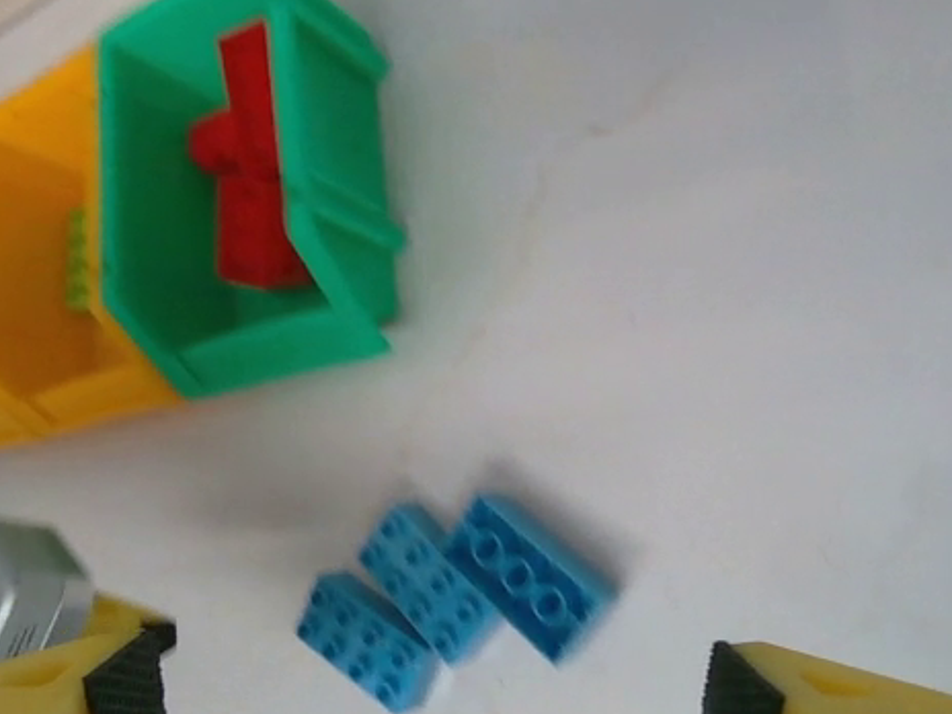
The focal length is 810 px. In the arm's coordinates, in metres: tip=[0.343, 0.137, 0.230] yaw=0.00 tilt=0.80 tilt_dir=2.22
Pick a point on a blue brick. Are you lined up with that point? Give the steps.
Blue brick: pixel (351, 624)
Where the gripper would land if lowered straight down: (766, 564)
Gap right in the picture ~ -0.163 m
Gap up in the picture ~ -0.031 m
Picture right, in the arm's axes = (cos(yaw), sin(yaw)) = (cos(0.00), sin(0.00)) = (1.000, 0.000)
Picture up, in the arm's axes = (-sin(yaw), cos(yaw)) = (0.000, 1.000)
Move = gap right * picture right + gap up * picture up = -0.163 * (1.000, 0.000) + (-0.031) * (0.000, 1.000) = (-0.163, -0.031) m
Target = tip + move = (0.343, 0.137) + (-0.163, -0.031) = (0.180, 0.106) m
Distance to move = sqrt((-0.163)**2 + (-0.031)**2) = 0.166 m
Lined up (within 0.02 m)? 0.166 >= 0.02, so no
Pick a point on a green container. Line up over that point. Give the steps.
Green container: pixel (325, 54)
Where the gripper would land if lowered straight down: (766, 564)
Gap right in the picture ~ -0.160 m
Gap up in the picture ~ 0.212 m
Picture right, in the arm's axes = (cos(yaw), sin(yaw)) = (cos(0.00), sin(0.00)) = (1.000, 0.000)
Picture up, in the arm's axes = (-sin(yaw), cos(yaw)) = (0.000, 1.000)
Move = gap right * picture right + gap up * picture up = -0.160 * (1.000, 0.000) + 0.212 * (0.000, 1.000) = (-0.160, 0.212) m
Target = tip + move = (0.343, 0.137) + (-0.160, 0.212) = (0.183, 0.349) m
Distance to move = sqrt((-0.160)**2 + 0.212**2) = 0.266 m
Lined up to begin with (within 0.02 m)? 0.266 >= 0.02, so no
